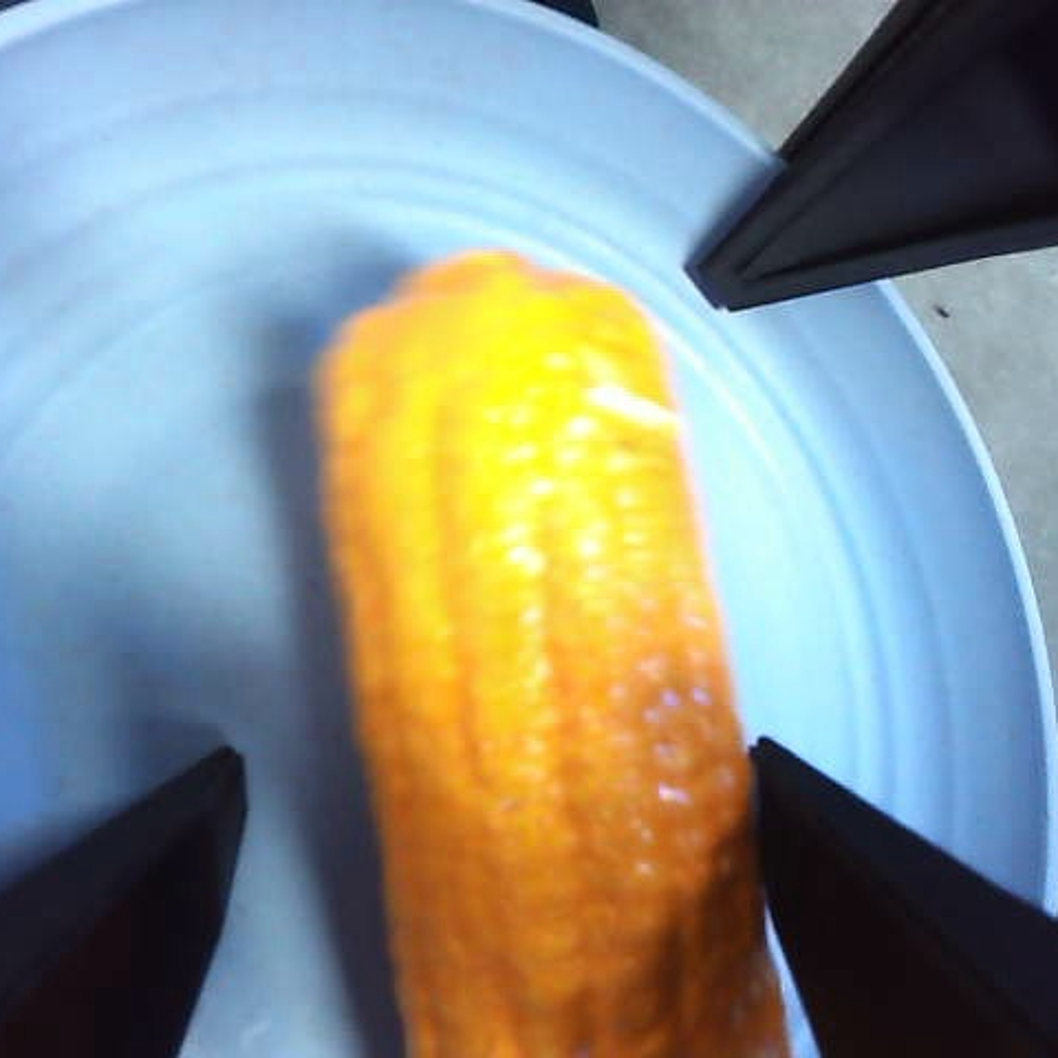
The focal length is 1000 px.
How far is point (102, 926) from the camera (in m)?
0.087
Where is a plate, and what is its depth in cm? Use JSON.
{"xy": [40, 444], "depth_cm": 13.4}
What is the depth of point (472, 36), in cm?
14.5
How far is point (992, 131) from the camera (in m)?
0.124
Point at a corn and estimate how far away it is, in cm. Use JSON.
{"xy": [538, 728], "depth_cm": 10.4}
